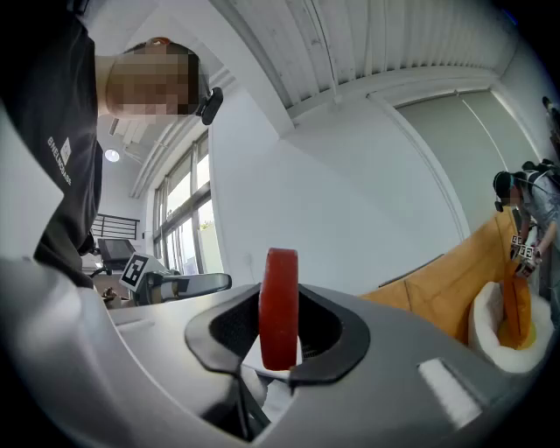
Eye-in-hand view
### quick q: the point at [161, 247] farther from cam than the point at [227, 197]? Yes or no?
yes

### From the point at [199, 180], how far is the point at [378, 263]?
11.0 ft

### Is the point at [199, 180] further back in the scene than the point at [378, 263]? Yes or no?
yes

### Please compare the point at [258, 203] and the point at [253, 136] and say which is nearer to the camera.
the point at [258, 203]

